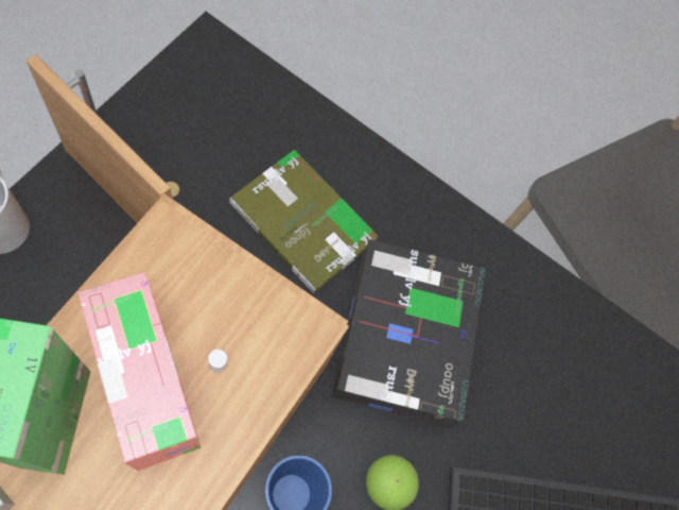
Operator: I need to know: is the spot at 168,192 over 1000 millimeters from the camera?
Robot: No
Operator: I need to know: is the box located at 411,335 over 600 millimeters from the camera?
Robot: Yes
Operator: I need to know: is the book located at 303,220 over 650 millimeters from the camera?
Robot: Yes
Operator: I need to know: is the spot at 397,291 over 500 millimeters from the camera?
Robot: Yes
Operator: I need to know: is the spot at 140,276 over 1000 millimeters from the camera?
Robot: No
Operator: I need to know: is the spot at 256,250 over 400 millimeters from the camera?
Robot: Yes
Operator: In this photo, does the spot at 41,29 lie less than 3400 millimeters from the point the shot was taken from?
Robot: Yes
